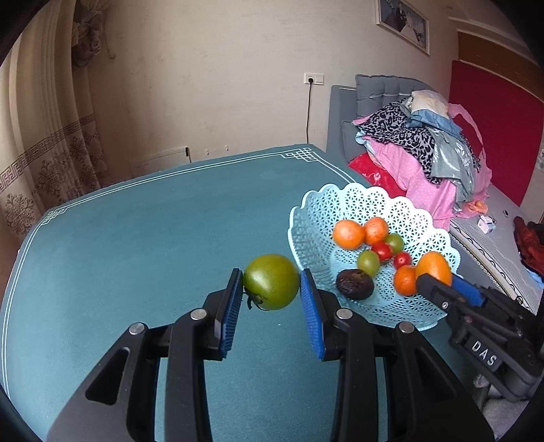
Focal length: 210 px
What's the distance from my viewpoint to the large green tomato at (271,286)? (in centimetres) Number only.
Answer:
11.2
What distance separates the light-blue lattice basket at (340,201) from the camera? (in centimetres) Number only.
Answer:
28.2
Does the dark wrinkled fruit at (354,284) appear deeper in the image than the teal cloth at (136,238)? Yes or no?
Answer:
no
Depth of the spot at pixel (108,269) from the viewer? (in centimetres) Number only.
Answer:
22.3
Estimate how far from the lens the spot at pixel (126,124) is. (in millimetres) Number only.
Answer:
994
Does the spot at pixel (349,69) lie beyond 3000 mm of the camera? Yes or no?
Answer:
no
